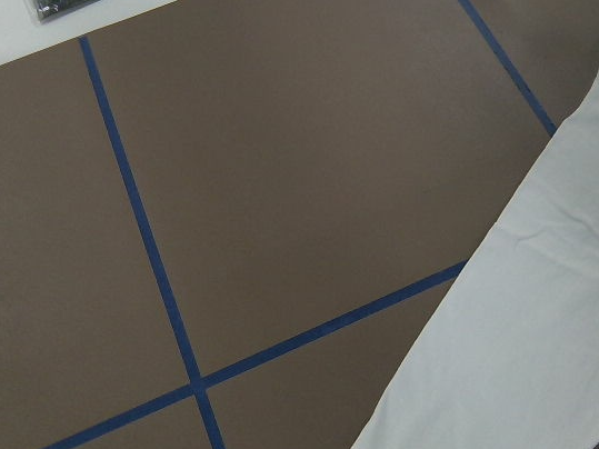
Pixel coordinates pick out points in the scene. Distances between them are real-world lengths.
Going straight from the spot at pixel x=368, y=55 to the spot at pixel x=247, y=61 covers 12.8 cm.
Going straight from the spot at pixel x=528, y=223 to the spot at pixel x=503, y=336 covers 10.7 cm.
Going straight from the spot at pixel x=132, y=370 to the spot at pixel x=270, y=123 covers 26.3 cm.
